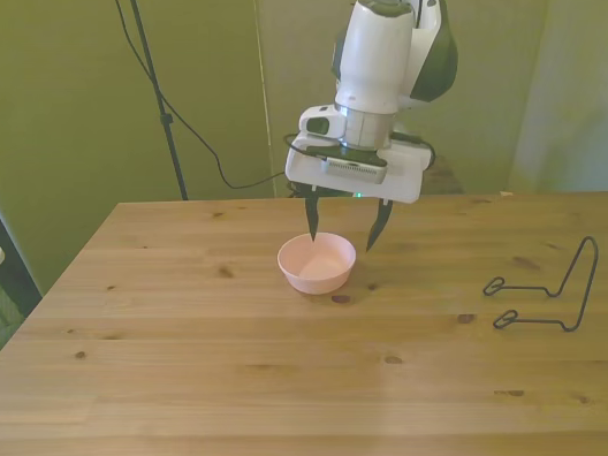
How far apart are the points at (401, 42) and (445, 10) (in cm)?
18.4
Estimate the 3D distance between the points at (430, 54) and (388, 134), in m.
0.129
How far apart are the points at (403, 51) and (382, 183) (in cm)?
17.9
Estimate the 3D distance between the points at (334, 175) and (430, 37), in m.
0.234
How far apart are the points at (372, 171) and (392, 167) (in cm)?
2.8
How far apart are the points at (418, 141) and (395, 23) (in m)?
0.157
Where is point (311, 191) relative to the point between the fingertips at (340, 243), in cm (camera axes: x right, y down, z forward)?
-4.5, -7.9, -4.4
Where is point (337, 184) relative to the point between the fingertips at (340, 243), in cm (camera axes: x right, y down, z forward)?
-0.6, -8.7, -6.4
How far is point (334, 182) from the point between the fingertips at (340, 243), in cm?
11.2
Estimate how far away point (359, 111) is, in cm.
59.5
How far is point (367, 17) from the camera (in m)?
0.544
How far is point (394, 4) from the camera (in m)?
0.559
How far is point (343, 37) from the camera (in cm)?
61.5
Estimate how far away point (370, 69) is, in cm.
56.1
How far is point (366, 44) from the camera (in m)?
0.551
